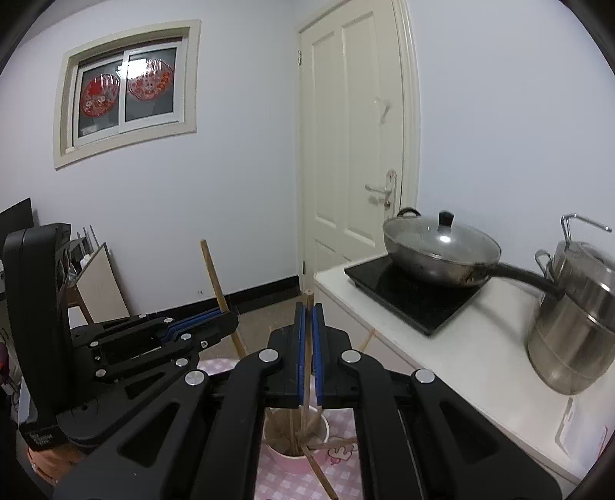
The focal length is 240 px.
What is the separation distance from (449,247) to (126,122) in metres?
1.785

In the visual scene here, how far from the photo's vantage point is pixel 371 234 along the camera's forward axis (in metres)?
1.116

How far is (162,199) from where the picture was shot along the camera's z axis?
1269mm

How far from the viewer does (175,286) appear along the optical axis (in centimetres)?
149.2

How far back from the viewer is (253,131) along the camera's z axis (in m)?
1.390

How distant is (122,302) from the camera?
1180 mm

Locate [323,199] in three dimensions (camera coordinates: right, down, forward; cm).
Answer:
(10.7, -31.5, 142.0)

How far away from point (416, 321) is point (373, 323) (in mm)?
93

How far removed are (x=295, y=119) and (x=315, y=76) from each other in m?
0.373

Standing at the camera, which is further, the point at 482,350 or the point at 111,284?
the point at 111,284

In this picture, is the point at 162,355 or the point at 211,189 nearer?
the point at 162,355

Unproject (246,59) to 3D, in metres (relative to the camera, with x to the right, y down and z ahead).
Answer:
(-0.396, -1.271, 1.160)

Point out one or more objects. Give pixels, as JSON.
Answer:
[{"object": "checked cloth", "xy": [276, 485]}, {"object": "pink cup", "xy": [296, 460]}]

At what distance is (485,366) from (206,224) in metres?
1.571

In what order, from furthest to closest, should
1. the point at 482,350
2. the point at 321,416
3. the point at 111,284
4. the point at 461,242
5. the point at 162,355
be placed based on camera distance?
the point at 111,284 > the point at 461,242 > the point at 482,350 > the point at 321,416 > the point at 162,355

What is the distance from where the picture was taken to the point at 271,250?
177.0 centimetres

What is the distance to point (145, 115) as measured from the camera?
107.5 centimetres

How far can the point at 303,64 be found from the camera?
47.69 inches
